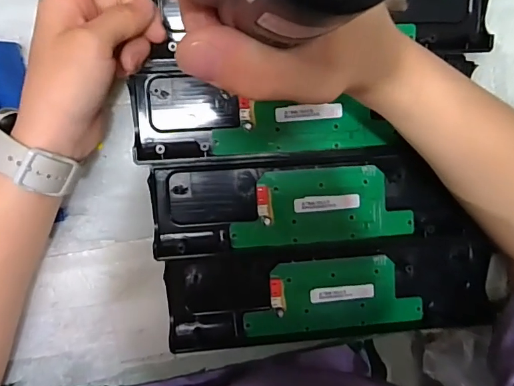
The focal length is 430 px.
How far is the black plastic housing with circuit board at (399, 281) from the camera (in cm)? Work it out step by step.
Opposite edges: (167, 304), (487, 273)
Actual size: about 24.5 cm
Size in the image = sqrt((487 - 167)^2 + (304 - 273)^2) = 321 px
Depth = focal length * actual size / size in the image = 430 * 24.5 / 321 = 32.8 cm
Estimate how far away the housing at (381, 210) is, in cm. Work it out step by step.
Opposite edges: (154, 218), (452, 197)
Actual size: about 22.2 cm
Size in the image = sqrt((452 - 154)^2 + (218 - 197)^2) = 299 px
Depth = focal length * actual size / size in the image = 430 * 22.2 / 299 = 31.9 cm
